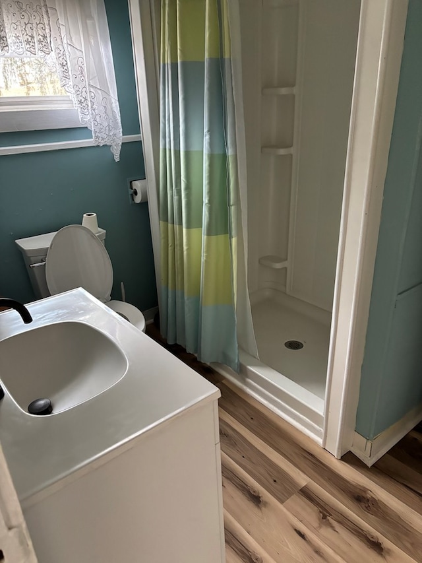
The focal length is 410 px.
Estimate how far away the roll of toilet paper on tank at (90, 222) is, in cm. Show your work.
Endpoints: (94, 213), (94, 233)
Real size ~ 10.0 cm
Size in pixels = 233 - 213 = 20 px
Distance = focal length * real size / size in pixels = 410 * 10.0 / 20 = 205.0 cm
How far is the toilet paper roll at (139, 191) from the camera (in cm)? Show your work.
Endpoints: (138, 179), (138, 203)
Real size ~ 13.3 cm
Size in pixels = 203 - 179 = 24 px
Distance = focal length * real size / size in pixels = 410 * 13.3 / 24 = 227.2 cm
